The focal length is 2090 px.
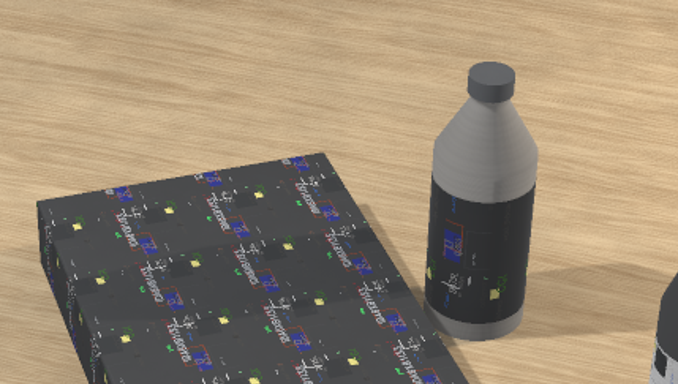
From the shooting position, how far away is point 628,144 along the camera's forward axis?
1628 millimetres

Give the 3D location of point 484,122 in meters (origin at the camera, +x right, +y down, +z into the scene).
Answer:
(0.093, -0.044, 1.341)

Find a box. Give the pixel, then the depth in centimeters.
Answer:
(252,345), 132.1 centimeters

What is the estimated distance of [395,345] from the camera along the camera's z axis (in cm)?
132.5

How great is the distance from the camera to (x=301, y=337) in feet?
4.360

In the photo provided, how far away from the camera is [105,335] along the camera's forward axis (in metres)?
1.325

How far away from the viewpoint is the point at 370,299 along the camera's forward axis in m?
1.364

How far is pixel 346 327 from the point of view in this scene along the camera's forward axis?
1.338 m

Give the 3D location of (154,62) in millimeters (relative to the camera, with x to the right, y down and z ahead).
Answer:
(-151, -106, 1714)

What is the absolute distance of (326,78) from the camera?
170.0 cm

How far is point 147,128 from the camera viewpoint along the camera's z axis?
1630 millimetres
